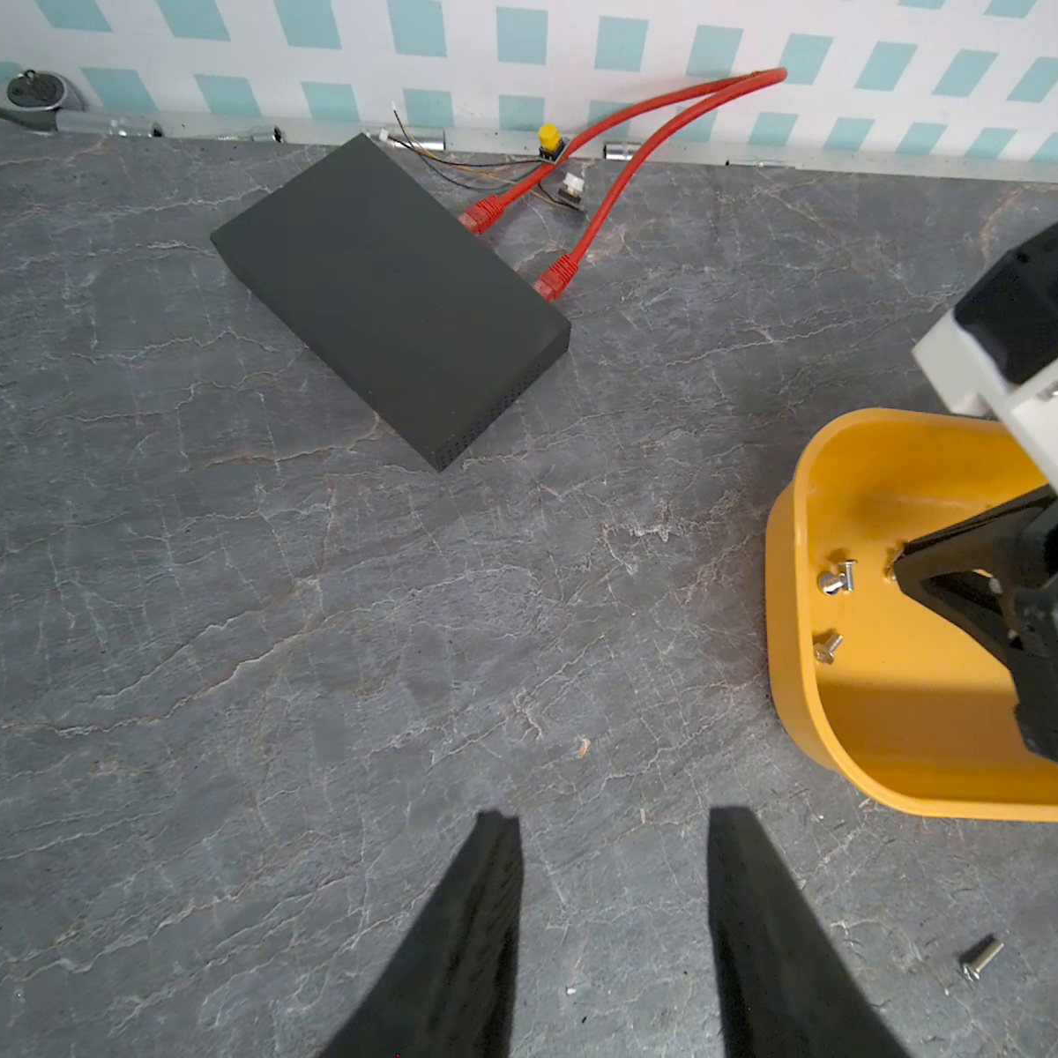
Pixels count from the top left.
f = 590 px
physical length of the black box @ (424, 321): 16.0cm.
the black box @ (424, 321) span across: 10.1cm.
